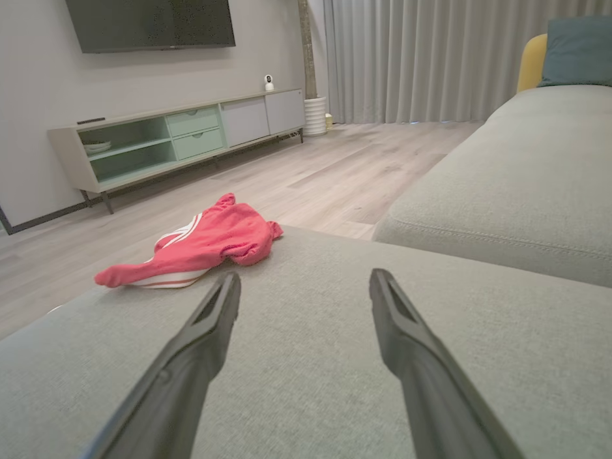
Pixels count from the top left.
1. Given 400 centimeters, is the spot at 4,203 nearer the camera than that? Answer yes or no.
Yes
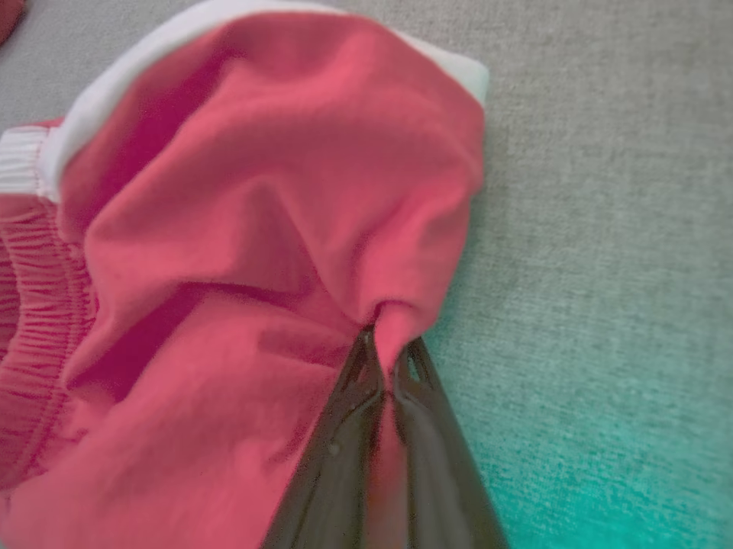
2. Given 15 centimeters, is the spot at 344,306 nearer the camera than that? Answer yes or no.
Yes
